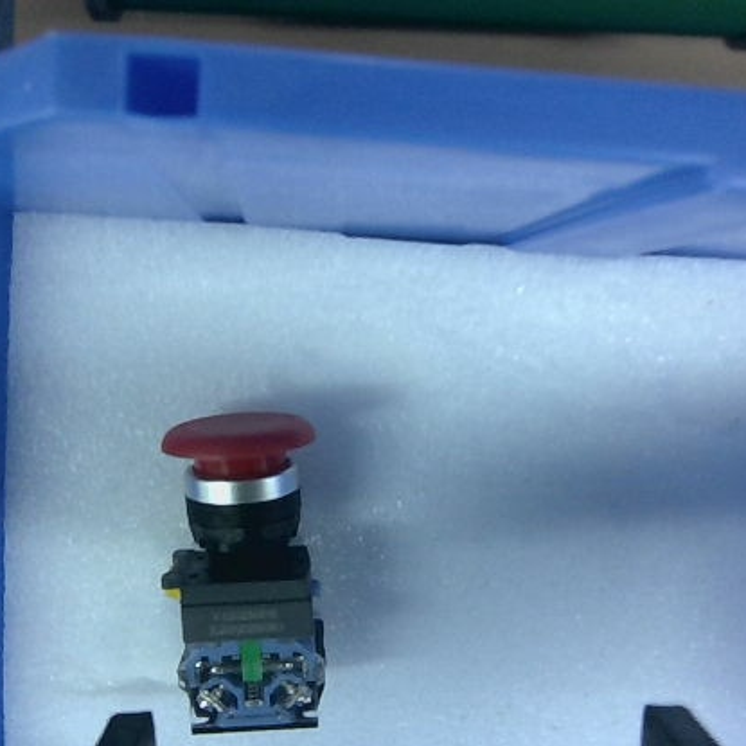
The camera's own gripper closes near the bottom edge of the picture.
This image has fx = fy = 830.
Is the red-capped button located at [243, 574] right of the gripper or left of it?
A. left
B. right
Answer: A. left
By how much should the gripper move forward to bring its tips level with the red-capped button located at [243, 574]?
A. 23 mm
B. 10 mm
C. 5 mm
D. 50 mm
Answer: D. 50 mm
